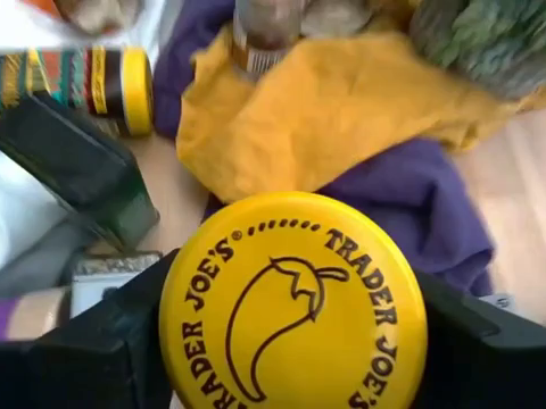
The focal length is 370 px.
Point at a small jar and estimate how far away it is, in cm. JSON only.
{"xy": [267, 18], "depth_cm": 20.4}
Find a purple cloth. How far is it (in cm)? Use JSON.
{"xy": [404, 188], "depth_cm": 18.5}
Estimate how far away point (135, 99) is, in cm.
20.3
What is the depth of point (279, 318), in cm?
6.4
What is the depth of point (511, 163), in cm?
24.6
